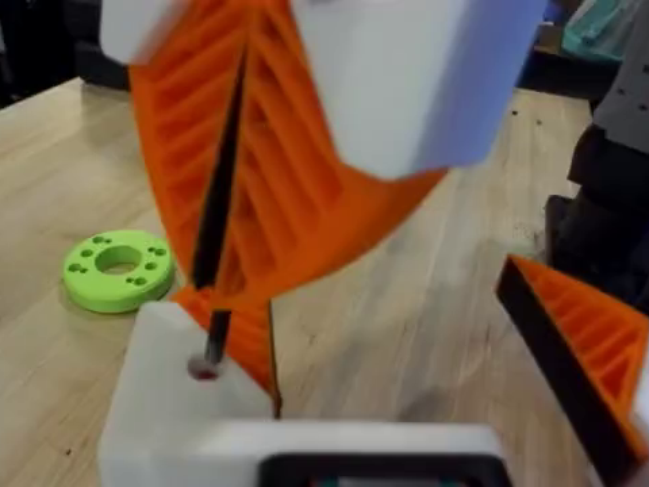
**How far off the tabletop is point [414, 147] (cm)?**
26cm

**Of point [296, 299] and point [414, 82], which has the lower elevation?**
Point [296, 299]

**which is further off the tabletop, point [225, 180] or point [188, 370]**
Point [225, 180]

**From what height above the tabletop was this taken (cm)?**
28cm

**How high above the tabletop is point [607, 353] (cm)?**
19cm

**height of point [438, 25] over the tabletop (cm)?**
27cm

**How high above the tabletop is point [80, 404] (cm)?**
0cm

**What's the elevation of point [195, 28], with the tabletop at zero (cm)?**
26cm

